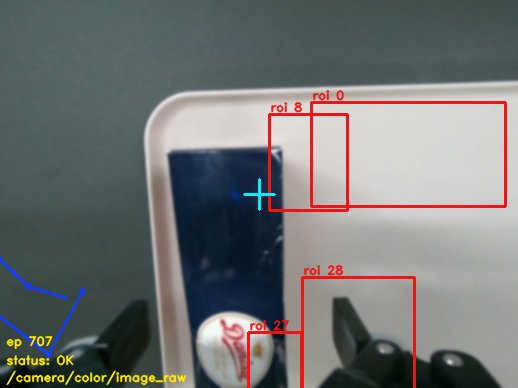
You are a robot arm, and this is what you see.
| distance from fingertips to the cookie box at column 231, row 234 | 1.6 inches. |
